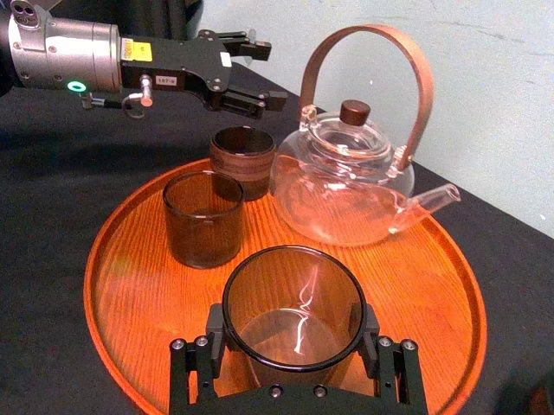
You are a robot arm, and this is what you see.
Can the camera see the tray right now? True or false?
True.
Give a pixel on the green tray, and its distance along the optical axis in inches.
Not in this picture.
